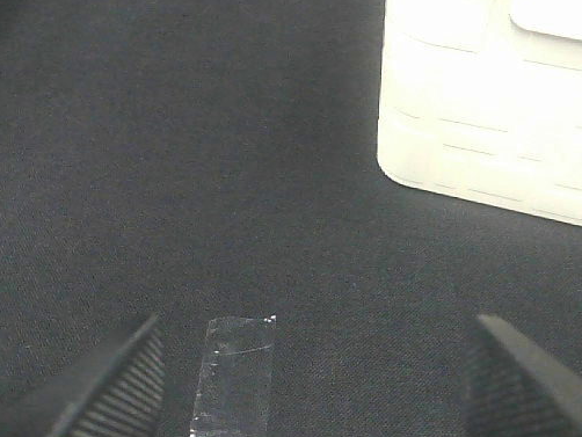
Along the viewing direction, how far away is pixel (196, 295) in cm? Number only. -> 39.1
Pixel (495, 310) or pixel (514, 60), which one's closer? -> pixel (514, 60)
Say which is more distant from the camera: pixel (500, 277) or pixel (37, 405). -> pixel (500, 277)
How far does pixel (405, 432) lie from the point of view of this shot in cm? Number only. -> 33.4
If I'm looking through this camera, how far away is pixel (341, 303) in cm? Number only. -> 38.6
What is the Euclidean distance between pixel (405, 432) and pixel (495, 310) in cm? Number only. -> 10.5
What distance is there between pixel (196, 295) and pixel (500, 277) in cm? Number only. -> 20.8
